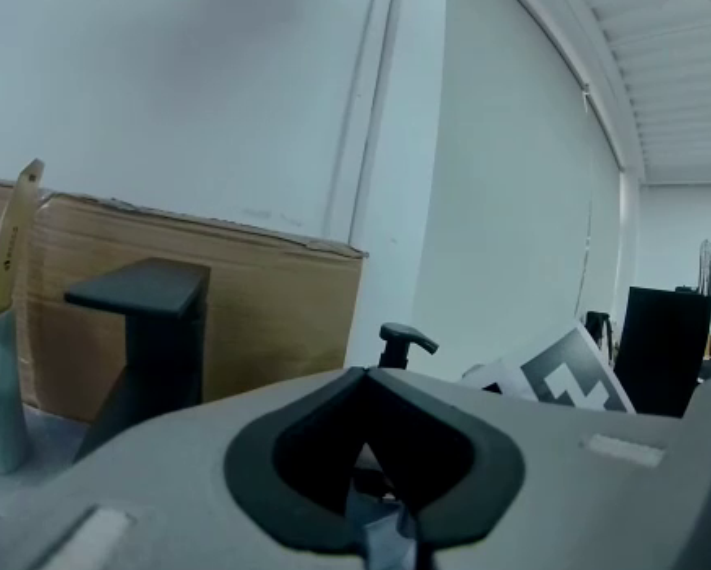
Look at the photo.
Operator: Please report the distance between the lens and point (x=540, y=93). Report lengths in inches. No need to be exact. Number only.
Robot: 31
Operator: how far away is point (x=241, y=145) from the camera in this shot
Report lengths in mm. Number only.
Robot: 213
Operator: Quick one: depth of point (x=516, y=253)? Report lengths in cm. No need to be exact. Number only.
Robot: 81
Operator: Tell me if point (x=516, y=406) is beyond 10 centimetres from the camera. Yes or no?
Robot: no
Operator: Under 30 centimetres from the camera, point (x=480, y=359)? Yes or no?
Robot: no
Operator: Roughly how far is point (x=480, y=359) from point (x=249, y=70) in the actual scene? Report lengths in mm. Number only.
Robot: 982
